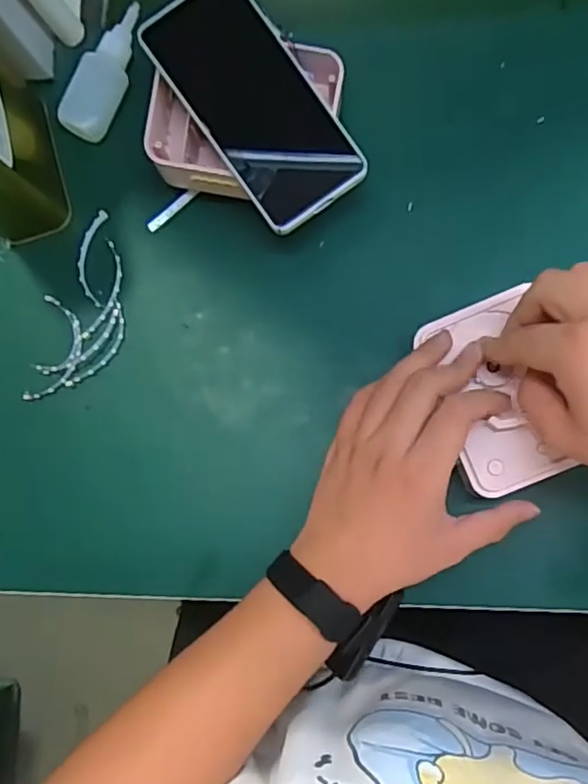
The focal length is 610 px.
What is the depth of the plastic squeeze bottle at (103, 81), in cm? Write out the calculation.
Edges: (137, 3), (75, 135)
Actual span ~ 11.3 cm
Apparent span = sqrt((137 - 75)**2 + (135 - 3)**2) = 146 px
Depth = focal length * actual span / apparent span = 610 * 11.3 / 146 = 47.2 cm
